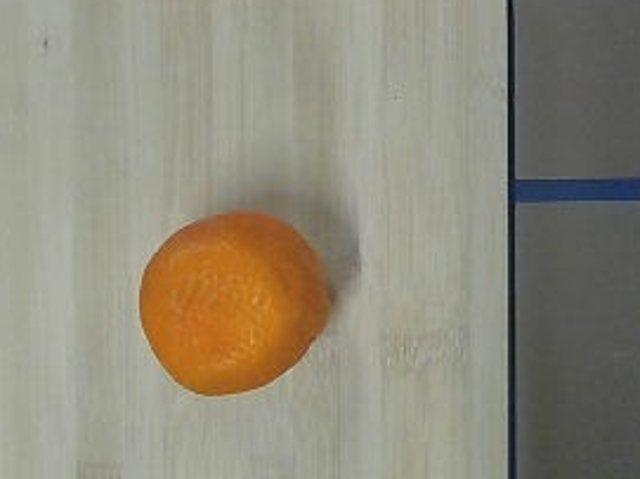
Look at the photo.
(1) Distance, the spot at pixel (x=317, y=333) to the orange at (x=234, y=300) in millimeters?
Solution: 45
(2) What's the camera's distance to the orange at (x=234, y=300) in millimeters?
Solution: 427
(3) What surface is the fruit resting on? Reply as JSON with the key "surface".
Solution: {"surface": "pale wooden board"}
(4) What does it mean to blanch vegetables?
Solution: Boil briefly, then chill in ice water
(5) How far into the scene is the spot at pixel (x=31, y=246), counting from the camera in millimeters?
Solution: 495
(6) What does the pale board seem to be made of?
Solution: Wood, possibly bamboo
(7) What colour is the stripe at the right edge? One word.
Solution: Blue
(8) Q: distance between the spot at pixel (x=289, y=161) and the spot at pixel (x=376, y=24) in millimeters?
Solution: 70
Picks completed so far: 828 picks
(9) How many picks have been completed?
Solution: 828 picks have been completed so far.
